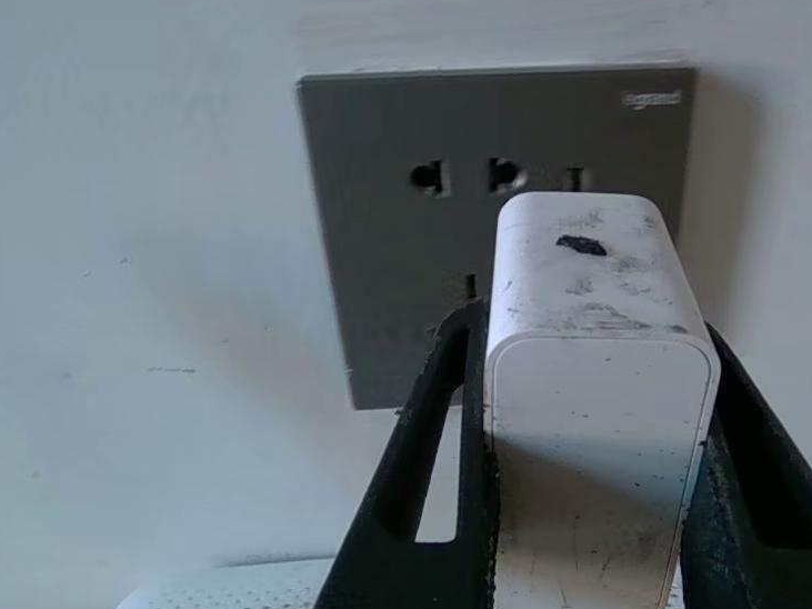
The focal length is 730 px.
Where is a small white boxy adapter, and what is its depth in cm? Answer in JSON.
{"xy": [594, 393], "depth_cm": 9.5}
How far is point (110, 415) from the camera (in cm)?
21.7
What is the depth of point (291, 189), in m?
0.188
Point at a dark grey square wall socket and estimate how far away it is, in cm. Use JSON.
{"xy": [402, 228], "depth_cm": 18.9}
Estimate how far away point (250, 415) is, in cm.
22.2
